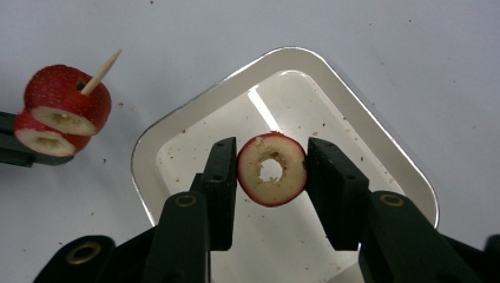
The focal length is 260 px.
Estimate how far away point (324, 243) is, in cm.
15.5
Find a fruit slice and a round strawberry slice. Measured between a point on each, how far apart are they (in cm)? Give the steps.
Fruit slice: at (272, 191), depth ≈ 8.2 cm
Round strawberry slice: at (73, 112), depth ≈ 9.9 cm
Difference across the image ≈ 8.1 cm
Depth difference = 9.9 - 8.2 = 1.7 cm
Distance = √(difference across the image² + depth difference²) = √(8.1² + 1.7²) = 8.3 cm
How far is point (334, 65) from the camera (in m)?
0.190
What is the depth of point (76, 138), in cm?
11.7
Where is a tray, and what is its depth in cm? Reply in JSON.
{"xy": [285, 94], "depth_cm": 18.6}
